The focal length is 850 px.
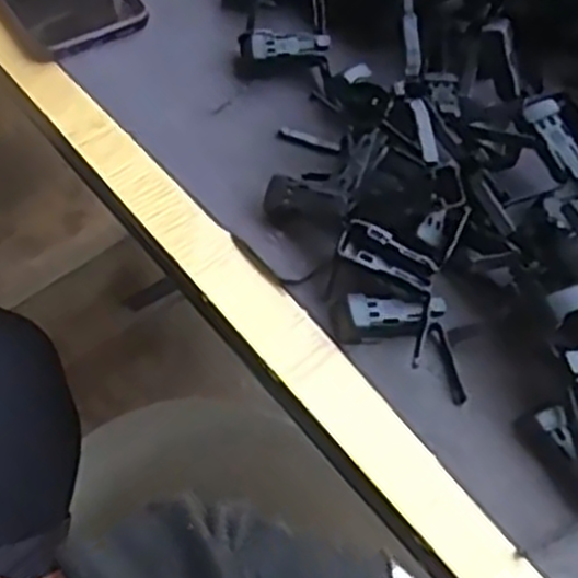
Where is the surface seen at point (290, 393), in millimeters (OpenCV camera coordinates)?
(0, 46, 394)

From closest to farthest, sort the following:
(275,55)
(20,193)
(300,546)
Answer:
(300,546)
(275,55)
(20,193)

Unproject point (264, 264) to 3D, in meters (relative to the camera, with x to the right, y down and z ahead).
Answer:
(-0.013, -0.013, 0.423)

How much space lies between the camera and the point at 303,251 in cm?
42.6

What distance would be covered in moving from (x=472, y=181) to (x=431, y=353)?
0.086 metres

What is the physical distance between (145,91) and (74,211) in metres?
0.450

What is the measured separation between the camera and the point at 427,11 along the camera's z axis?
1.632 feet

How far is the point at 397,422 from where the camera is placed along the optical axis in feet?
1.285

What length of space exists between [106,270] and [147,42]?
514 millimetres

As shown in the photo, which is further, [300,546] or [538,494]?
[538,494]

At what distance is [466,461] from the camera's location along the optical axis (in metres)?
0.385

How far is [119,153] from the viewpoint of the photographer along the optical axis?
0.452m

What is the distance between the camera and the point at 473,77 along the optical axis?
47.4cm

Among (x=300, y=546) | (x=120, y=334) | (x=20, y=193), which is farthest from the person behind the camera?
(x=120, y=334)

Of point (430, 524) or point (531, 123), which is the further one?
point (531, 123)

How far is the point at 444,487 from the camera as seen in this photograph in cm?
38.0

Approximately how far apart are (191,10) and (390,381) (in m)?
0.274

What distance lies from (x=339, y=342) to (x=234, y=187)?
0.102m

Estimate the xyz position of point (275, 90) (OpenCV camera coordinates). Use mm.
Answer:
(-8, -116, 487)

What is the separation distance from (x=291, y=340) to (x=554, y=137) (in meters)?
0.173

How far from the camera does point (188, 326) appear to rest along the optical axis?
0.956 metres

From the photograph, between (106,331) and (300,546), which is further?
(106,331)

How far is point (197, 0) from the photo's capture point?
1.742ft
